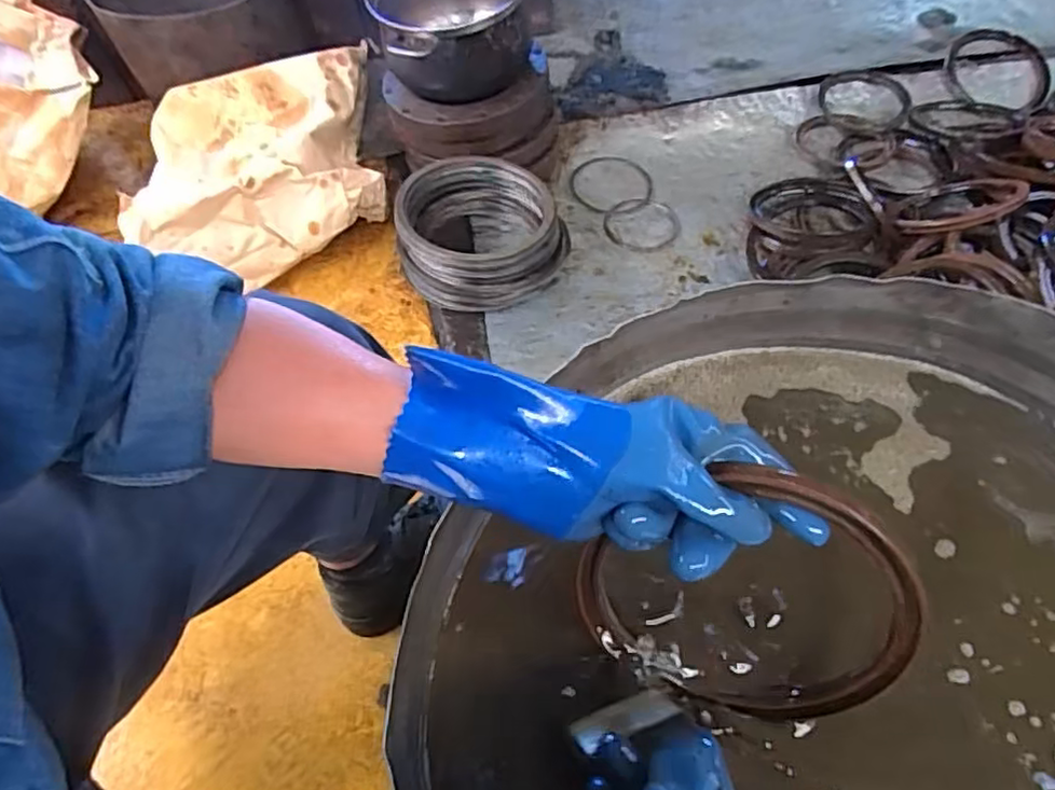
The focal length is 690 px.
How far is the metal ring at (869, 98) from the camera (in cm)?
117.9
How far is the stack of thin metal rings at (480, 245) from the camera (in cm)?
98.8
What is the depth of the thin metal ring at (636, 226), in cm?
107.8
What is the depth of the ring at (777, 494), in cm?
39.7
